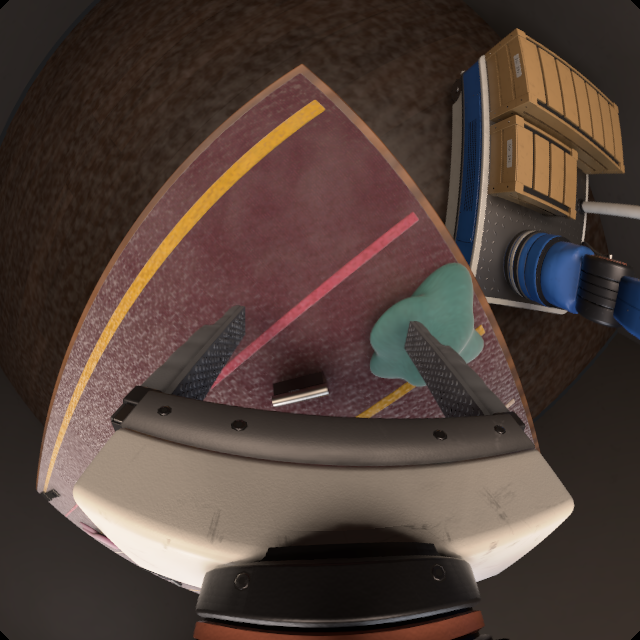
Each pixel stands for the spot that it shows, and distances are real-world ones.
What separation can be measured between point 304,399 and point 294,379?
0.074 ft

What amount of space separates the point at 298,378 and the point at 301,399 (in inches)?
0.83

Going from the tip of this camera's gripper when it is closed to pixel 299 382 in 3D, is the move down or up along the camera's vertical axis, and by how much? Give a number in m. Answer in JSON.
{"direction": "down", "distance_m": 0.053}

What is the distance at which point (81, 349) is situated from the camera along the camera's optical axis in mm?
258

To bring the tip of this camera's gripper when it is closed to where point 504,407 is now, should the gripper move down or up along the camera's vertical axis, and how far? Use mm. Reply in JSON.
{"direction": "down", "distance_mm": 34}

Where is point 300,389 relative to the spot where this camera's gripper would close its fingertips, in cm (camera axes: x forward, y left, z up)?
(3.8, 2.4, -5.9)

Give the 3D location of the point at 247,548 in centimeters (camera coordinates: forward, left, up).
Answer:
(3.5, 1.3, -4.2)

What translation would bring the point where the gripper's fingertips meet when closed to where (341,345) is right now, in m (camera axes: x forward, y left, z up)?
(0.047, -0.015, -0.018)

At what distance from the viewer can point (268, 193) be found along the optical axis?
0.207m

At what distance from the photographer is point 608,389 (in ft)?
3.054

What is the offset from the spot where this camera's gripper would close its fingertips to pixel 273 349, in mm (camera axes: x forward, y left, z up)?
(48, 51, -22)

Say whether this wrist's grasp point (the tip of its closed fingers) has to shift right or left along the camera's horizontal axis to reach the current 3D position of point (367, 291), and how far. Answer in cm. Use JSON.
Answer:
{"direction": "right", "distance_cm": 3.7}

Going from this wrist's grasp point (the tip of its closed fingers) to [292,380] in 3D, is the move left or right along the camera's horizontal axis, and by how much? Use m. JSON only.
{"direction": "left", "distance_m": 0.032}

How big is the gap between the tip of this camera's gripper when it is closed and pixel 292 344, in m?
0.059

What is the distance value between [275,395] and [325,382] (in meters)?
0.050

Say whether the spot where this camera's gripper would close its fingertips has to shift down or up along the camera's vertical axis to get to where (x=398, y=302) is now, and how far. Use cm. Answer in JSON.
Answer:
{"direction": "up", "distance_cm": 2.1}

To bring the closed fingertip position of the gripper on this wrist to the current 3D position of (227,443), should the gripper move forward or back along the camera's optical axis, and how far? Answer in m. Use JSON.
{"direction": "back", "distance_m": 0.147}

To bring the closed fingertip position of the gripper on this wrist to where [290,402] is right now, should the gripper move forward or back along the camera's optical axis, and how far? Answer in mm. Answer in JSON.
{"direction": "forward", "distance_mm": 35}

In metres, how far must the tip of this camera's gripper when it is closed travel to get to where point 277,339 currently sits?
0.065

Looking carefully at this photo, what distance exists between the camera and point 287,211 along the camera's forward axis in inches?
8.36
